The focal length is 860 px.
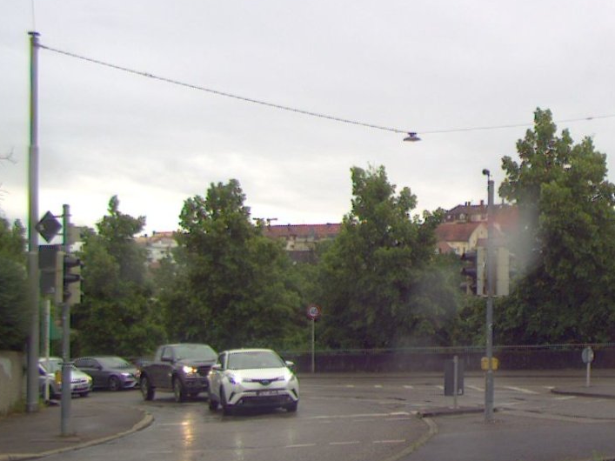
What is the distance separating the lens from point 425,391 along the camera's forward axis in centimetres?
2190

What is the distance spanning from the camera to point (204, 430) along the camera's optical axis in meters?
14.9

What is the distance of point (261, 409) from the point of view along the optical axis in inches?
785

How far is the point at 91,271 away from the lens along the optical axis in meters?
50.5

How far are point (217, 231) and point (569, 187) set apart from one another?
19.1 meters

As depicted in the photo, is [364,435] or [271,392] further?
[271,392]

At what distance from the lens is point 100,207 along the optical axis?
52.1 m

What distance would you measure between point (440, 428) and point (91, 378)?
84.8 feet

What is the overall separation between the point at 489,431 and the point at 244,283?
3413 cm

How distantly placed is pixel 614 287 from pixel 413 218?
11.4 metres

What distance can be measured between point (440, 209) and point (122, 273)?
20.9 m

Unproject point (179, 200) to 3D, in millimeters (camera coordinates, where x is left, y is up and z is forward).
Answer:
(6379, 1380, 46117)

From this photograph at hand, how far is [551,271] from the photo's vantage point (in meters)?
34.6

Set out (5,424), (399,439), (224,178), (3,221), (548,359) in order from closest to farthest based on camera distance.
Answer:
(399,439), (5,424), (548,359), (224,178), (3,221)

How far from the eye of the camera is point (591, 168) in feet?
111

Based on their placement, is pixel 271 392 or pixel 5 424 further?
pixel 271 392

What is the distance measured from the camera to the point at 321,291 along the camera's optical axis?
41269 millimetres

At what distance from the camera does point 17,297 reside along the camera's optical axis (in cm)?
2046

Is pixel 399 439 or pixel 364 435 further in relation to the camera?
pixel 364 435

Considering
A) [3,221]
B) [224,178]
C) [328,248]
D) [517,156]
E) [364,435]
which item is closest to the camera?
[364,435]

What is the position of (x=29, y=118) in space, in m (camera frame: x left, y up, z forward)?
(6.58, 2.52, 22.46)

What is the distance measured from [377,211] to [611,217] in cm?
1107

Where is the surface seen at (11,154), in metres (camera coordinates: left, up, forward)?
(5.87, 1.41, 18.81)
